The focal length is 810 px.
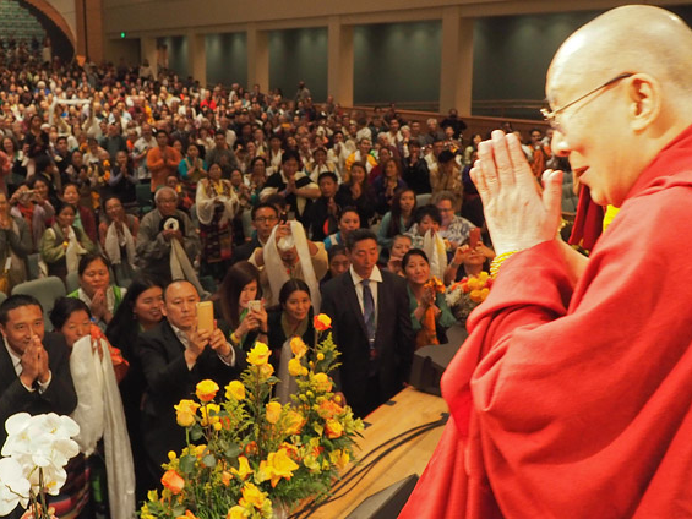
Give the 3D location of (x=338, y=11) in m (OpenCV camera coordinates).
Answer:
(-0.17, -5.68, 18.53)

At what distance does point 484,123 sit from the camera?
626 inches

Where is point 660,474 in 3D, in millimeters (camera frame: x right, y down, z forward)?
(361, 247, 947)

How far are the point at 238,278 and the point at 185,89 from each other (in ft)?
53.9

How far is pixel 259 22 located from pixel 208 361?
19053 millimetres

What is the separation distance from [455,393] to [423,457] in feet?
6.52

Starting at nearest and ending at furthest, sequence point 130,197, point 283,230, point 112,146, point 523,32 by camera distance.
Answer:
point 283,230 < point 130,197 < point 112,146 < point 523,32

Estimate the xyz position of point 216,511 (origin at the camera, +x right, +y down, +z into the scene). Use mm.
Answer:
(-331, 642, 2048)

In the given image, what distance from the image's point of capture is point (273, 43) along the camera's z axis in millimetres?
24794

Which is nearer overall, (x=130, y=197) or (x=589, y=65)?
(x=589, y=65)

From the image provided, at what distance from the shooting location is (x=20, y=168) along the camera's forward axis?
9.49 meters

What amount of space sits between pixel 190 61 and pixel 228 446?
76.5 feet

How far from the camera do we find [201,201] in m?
7.22

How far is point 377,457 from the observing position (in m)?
2.99

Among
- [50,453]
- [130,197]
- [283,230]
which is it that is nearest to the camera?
[50,453]

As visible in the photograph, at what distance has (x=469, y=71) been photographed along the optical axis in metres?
16.9

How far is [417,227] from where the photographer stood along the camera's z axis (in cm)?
627

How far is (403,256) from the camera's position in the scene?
5.42 m

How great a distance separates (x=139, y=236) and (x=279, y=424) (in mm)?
4382

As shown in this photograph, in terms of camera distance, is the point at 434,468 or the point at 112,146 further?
the point at 112,146

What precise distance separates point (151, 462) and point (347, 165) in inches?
283

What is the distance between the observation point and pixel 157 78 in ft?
77.0

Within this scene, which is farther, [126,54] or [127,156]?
[126,54]
